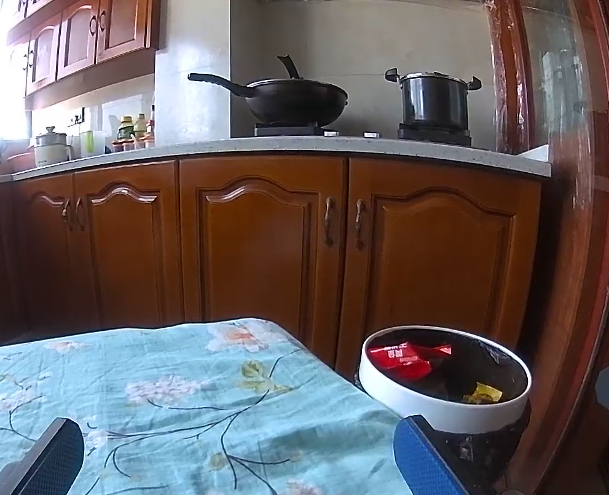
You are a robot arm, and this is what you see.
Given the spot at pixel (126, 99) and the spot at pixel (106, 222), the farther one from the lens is the spot at pixel (126, 99).
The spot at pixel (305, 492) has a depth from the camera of 0.23 m.
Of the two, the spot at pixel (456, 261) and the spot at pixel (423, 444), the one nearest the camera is the spot at pixel (423, 444).
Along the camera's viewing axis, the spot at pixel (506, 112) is 1.23 m out.
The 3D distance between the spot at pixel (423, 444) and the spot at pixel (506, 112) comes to 1.46 m.
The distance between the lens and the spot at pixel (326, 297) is 0.93 m.
